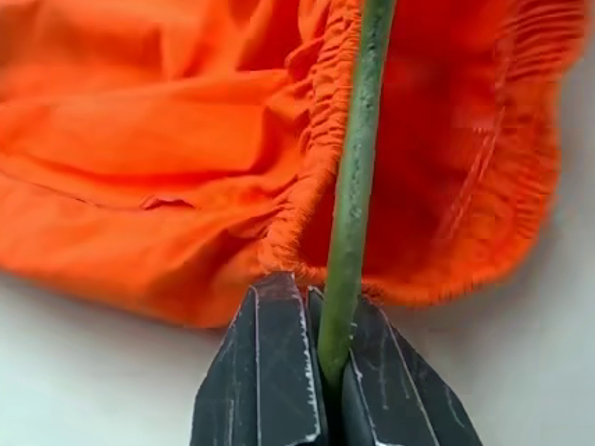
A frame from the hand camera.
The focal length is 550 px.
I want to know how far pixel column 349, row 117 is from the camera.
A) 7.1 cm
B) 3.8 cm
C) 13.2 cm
A)

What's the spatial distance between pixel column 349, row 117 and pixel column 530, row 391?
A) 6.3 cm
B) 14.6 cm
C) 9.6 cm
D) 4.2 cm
C)

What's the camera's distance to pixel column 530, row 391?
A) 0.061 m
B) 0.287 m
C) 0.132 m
C)

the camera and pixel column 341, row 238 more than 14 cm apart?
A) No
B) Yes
A)

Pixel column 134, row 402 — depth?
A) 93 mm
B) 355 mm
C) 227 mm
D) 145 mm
D)

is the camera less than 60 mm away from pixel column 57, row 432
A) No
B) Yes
A)

